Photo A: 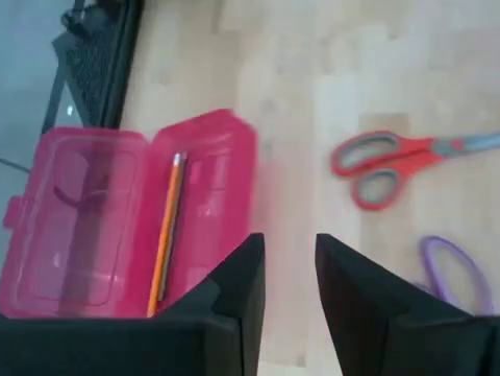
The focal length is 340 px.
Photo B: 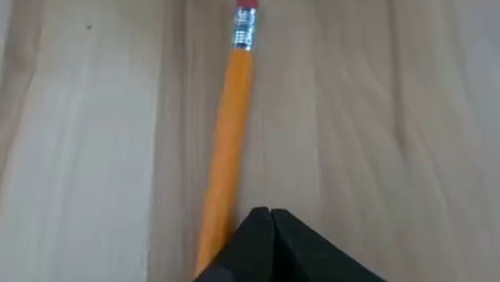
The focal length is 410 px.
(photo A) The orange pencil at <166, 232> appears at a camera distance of 36.6 centimetres.
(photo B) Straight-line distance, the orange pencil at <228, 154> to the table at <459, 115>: 6.8 centimetres.
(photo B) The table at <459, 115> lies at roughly 12.2 centimetres from the camera.
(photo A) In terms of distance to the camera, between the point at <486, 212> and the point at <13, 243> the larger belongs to the point at <13, 243>.
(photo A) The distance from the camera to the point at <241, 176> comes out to 29.8 centimetres.
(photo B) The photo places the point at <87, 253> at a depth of 10.5 centimetres.
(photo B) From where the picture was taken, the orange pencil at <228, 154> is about 11.1 centimetres away.
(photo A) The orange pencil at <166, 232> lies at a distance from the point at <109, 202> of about 9.2 centimetres.
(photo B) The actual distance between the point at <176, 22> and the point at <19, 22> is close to 4.8 centimetres.
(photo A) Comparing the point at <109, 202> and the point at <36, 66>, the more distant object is the point at <36, 66>.
